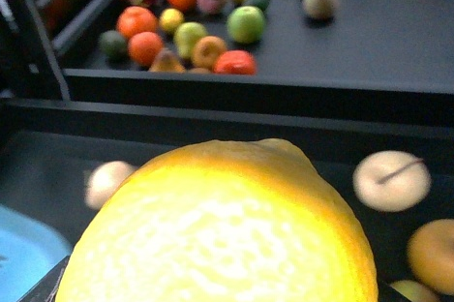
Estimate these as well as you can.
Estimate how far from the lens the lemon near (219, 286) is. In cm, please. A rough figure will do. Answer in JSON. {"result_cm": 6}
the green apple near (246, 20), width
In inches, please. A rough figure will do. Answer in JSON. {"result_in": 3}
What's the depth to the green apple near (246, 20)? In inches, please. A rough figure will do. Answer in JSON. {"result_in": 34}
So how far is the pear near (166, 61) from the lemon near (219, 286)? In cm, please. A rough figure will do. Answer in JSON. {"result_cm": 81}
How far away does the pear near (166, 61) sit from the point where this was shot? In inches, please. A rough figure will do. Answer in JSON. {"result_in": 32}
